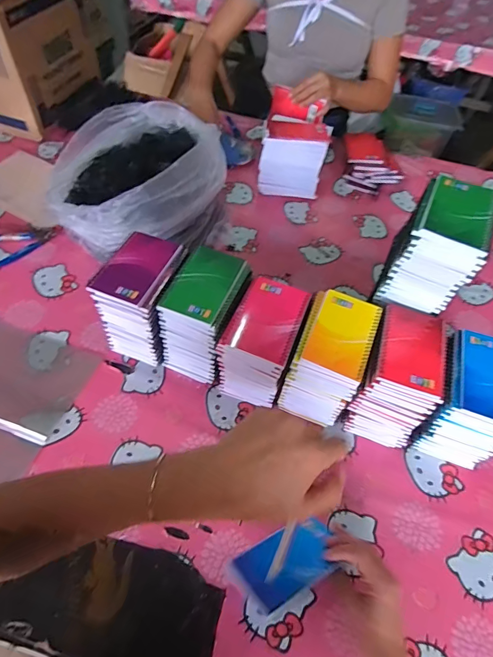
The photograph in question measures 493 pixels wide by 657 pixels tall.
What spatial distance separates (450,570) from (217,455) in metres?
0.43

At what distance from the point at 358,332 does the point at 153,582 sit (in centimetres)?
41.5

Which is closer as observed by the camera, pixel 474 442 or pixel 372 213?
pixel 474 442

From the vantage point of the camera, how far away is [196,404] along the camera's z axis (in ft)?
2.12

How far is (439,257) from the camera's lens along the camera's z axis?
51.2 cm

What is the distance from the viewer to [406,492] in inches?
23.17

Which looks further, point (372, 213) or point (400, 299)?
point (372, 213)

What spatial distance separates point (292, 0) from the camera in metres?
1.03

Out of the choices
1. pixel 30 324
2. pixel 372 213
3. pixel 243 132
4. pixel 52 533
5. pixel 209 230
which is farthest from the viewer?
pixel 243 132

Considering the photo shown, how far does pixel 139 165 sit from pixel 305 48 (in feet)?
2.16

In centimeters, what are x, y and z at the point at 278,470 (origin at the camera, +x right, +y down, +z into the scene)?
(2.4, 10.8, 30.6)

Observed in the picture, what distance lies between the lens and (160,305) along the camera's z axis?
554 mm

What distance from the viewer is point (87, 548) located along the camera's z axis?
0.53 m

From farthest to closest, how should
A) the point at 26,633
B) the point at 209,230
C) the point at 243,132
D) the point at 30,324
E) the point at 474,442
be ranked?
the point at 243,132 → the point at 209,230 → the point at 30,324 → the point at 474,442 → the point at 26,633

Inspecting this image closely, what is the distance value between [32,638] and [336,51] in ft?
4.40

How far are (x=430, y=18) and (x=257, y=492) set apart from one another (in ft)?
7.89

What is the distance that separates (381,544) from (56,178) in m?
0.84

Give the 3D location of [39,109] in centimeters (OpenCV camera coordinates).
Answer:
(-52.2, -55.3, 102.2)

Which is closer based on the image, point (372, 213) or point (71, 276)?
point (71, 276)

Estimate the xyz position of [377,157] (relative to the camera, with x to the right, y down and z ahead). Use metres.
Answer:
(0.323, -0.421, 0.994)

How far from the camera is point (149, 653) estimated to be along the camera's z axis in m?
0.47

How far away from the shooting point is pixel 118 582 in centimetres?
50.4

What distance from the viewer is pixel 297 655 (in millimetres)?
475
